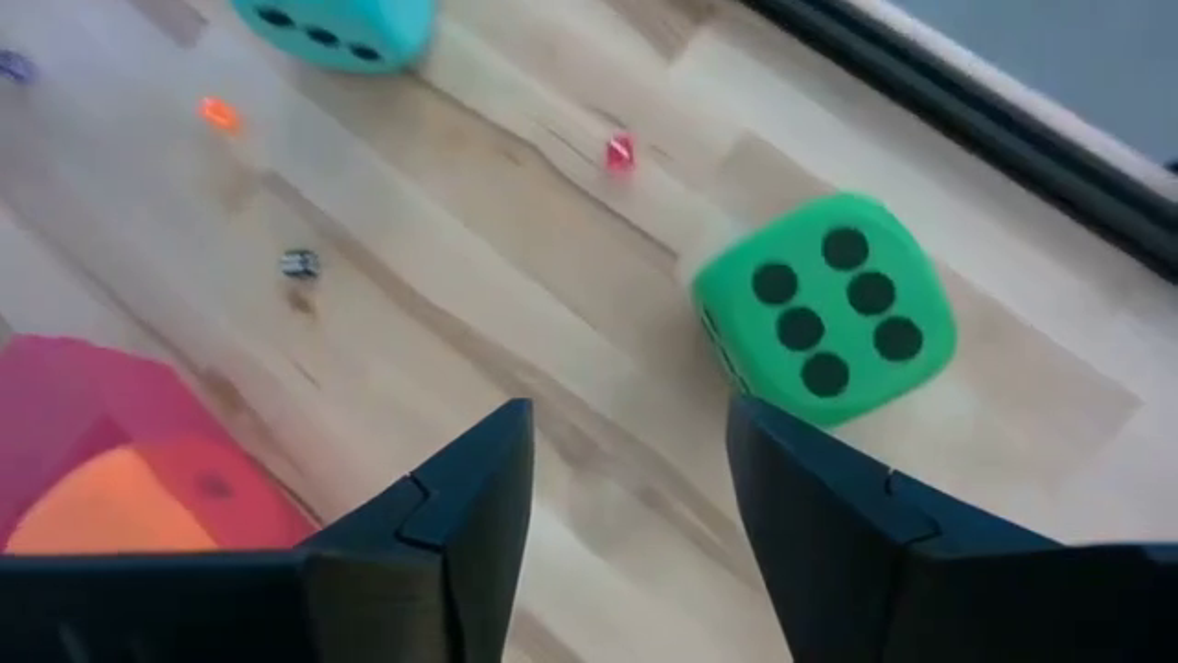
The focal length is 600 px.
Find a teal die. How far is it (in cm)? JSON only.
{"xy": [354, 35], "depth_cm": 30.3}
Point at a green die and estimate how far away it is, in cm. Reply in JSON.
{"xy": [819, 295], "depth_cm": 22.1}
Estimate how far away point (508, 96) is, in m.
0.331
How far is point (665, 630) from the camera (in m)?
0.293
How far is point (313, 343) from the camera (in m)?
0.334
